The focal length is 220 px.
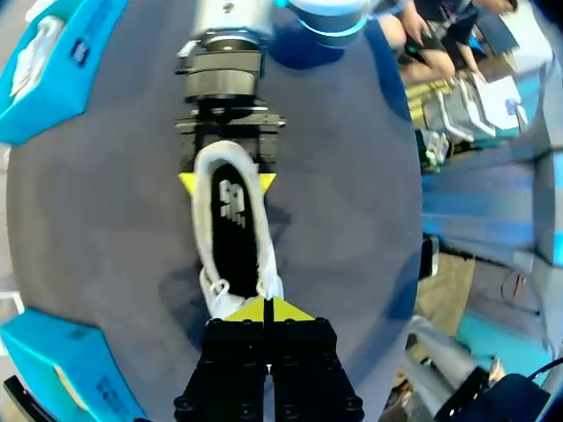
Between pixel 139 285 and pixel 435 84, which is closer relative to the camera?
pixel 139 285

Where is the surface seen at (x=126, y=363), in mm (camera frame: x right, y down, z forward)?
(-300, 303, 264)

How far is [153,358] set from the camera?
27.7cm

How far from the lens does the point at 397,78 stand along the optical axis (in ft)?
1.176

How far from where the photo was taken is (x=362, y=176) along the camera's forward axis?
1.117ft

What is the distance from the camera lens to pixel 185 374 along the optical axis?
0.947ft

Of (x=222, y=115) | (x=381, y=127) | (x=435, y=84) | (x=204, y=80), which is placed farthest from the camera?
(x=435, y=84)

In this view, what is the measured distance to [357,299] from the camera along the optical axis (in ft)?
1.131

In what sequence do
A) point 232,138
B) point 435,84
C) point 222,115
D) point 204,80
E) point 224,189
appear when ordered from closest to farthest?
point 204,80 → point 222,115 → point 224,189 → point 232,138 → point 435,84

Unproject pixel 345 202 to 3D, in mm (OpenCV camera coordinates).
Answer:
(102, -13, 335)

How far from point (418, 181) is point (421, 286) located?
53.77 inches

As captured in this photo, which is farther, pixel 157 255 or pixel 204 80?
pixel 157 255

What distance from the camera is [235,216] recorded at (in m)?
0.267

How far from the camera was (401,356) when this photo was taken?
379 millimetres

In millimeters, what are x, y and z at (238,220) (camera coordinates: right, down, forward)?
(-53, 12, 267)

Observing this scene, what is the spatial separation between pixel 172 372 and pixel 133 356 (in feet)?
0.270

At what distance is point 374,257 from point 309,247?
0.124 metres

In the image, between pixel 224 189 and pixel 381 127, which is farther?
pixel 381 127

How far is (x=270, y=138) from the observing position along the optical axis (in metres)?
0.246

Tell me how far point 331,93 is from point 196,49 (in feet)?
0.825

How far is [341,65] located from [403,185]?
0.834 ft

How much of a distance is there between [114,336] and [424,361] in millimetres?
2249

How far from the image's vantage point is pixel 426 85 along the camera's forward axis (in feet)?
4.335
